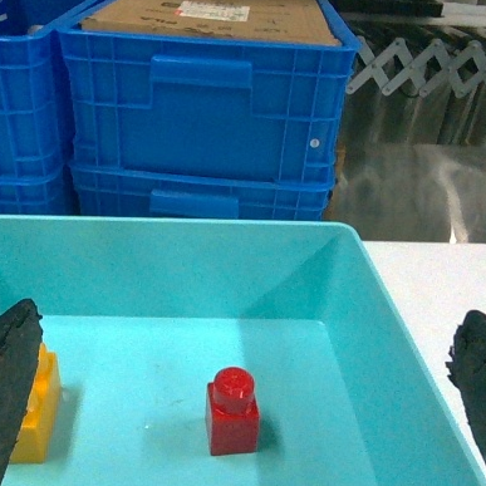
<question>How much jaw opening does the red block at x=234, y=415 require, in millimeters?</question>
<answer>around 32 millimeters</answer>
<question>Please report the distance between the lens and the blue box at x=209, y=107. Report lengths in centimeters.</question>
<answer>around 54.1 centimeters</answer>
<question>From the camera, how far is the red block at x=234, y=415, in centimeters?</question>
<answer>around 31.5 centimeters</answer>
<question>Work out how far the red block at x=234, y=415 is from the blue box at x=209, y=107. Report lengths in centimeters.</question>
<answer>around 32.8 centimeters</answer>
